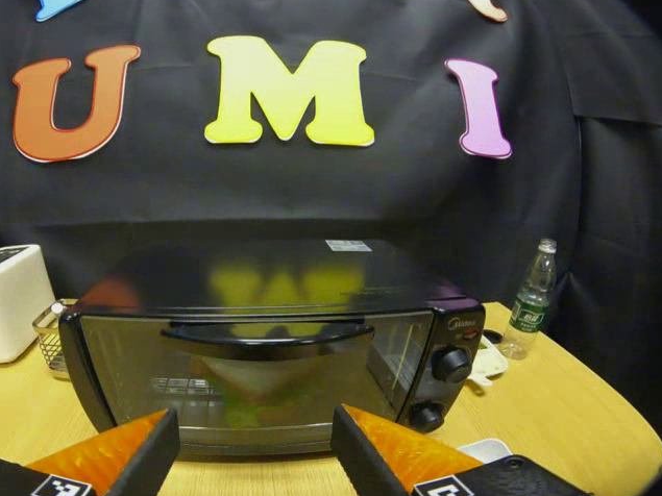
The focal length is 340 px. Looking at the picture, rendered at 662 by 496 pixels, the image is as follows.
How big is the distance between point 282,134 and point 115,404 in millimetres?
584

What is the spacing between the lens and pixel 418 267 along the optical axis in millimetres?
338

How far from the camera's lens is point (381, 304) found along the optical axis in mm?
244

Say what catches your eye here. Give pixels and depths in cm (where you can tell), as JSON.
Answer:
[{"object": "black electric oven", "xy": [266, 348], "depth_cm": 19.0}, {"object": "small wire basket", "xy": [53, 348]}]

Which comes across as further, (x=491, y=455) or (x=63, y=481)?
(x=491, y=455)

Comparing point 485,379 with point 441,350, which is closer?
point 441,350

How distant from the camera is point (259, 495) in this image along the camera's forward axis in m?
0.223

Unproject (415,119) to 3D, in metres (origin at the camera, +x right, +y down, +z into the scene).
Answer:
(0.200, -0.324, 0.680)

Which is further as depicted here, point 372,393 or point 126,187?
point 126,187

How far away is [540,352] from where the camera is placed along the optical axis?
0.508m

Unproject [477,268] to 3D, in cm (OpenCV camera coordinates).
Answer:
(37.8, 5.1, 78.9)

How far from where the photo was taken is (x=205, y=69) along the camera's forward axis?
21.85 inches

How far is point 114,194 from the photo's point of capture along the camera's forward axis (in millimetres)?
532

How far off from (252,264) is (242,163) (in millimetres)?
359

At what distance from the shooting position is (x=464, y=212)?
29.24 inches

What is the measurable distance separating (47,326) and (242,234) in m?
0.393

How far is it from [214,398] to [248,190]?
46.7 cm

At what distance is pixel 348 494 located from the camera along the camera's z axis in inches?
9.31
